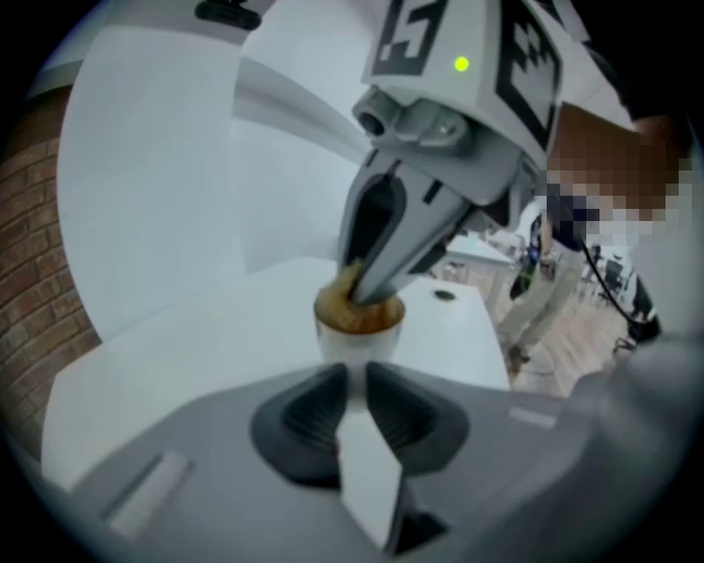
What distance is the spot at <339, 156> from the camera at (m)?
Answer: 0.964 m
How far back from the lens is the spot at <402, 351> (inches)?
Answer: 8.1 in
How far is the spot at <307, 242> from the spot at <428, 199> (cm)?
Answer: 88.6 cm
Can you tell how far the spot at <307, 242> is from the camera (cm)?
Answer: 90.5 cm
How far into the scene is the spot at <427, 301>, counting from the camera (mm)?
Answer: 320 mm
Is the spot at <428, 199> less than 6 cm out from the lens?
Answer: no
